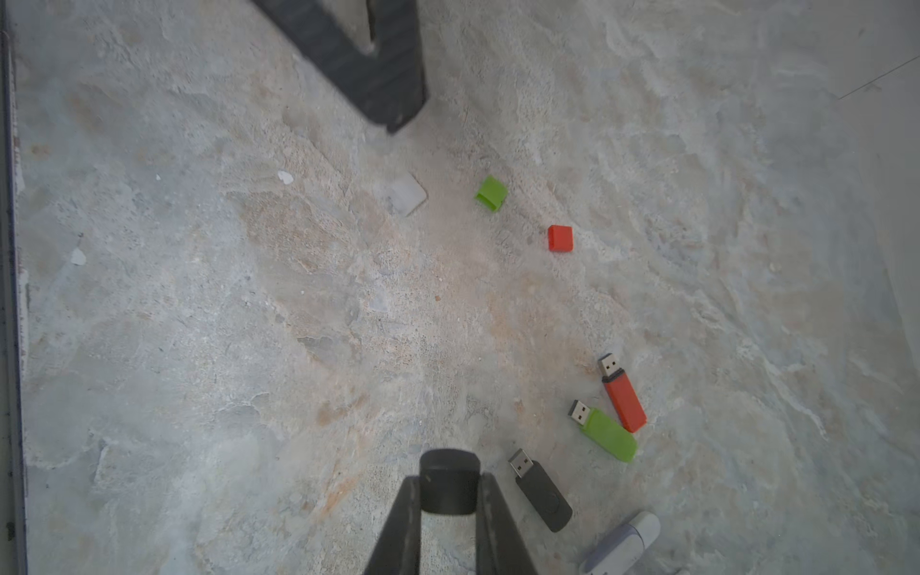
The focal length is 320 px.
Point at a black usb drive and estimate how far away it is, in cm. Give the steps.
Pixel: (534, 482)
Edge pixels: (514, 454), (565, 525)
Apparent span = √((565 − 514)² + (525 − 454)²) = 87 px
True span ≈ 5.3 cm
Distance from the camera = focal length × true span / apparent span = 320 × 5.3 / 87 = 19.5 cm
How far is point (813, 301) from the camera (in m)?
0.307
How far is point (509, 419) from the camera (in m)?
0.218
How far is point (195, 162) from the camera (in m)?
0.192
